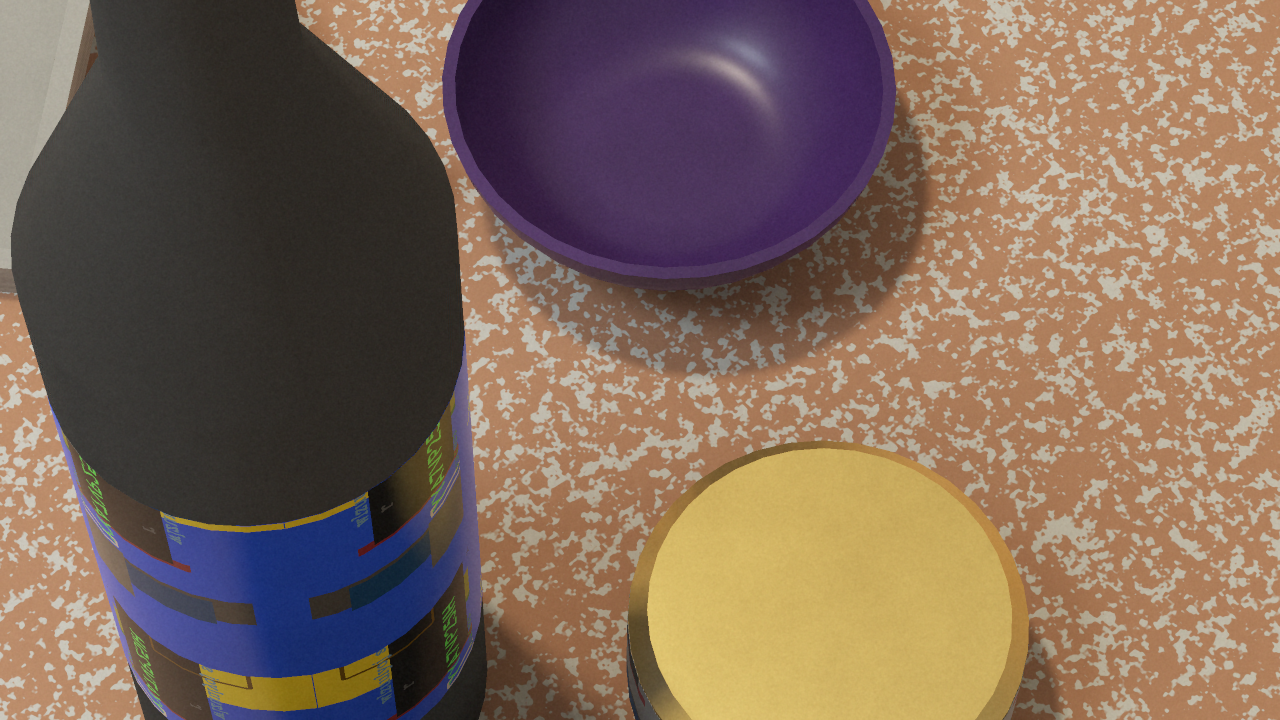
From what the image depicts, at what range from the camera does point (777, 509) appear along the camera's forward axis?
71.0 centimetres

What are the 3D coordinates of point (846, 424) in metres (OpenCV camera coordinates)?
(0.047, 0.015, 0.760)

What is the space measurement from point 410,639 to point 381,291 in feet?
0.391

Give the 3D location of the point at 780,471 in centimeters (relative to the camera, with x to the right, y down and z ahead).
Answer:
(3.0, 2.4, 71.4)

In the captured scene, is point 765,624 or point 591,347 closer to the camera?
point 765,624

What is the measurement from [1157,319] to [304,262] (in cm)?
29.9

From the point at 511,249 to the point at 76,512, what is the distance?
0.119 meters

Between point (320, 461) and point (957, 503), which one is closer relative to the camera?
point (320, 461)

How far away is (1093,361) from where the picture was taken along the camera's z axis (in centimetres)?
76.9

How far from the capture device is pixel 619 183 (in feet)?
2.579

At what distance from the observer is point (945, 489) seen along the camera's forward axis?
2.339ft

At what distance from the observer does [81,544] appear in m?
0.743

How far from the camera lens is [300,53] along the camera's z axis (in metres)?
0.516

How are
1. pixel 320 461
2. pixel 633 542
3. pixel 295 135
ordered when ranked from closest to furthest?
pixel 295 135 < pixel 320 461 < pixel 633 542

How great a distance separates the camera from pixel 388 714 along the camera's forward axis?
666mm

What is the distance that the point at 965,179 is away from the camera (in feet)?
2.600

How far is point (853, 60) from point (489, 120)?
3.43 inches
